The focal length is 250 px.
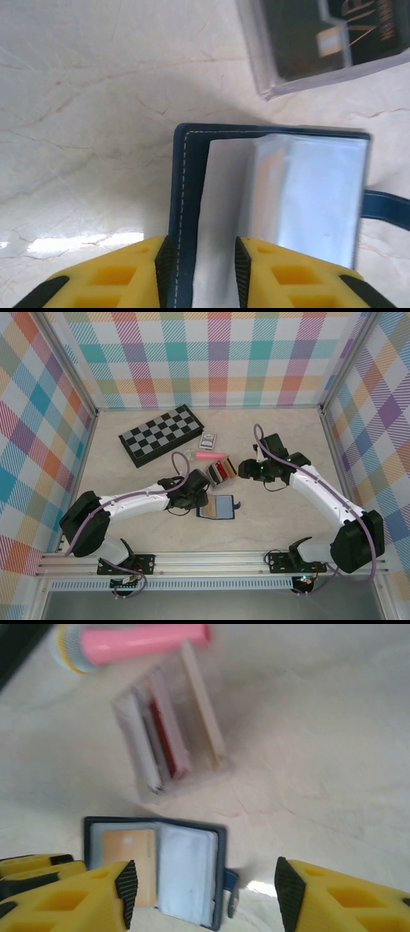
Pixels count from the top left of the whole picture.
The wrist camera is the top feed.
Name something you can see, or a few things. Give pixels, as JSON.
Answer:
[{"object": "clear box", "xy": [269, 77]}]

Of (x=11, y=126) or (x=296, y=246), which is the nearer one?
(x=11, y=126)

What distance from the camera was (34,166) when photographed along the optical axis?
11.7 cm

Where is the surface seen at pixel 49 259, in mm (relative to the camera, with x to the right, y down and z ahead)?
(-76, 53, 125)

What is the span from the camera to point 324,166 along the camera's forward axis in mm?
157

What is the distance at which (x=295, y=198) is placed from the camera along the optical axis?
6.08 inches

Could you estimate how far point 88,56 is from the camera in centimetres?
11.7

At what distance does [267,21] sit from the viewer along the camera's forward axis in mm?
137

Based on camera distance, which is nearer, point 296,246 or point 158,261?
point 158,261

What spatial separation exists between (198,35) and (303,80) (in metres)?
0.062

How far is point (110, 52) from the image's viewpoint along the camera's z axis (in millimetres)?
119

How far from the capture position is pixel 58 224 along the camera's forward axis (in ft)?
0.406

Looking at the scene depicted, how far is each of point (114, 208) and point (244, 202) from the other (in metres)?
0.067

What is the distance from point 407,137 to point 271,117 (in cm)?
12.0

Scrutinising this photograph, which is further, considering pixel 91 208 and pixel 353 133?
pixel 353 133

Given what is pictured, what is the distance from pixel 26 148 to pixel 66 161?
1.8 centimetres

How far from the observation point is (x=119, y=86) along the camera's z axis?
0.123 meters

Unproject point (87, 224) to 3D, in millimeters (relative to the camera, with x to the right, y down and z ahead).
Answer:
(-58, 36, 128)
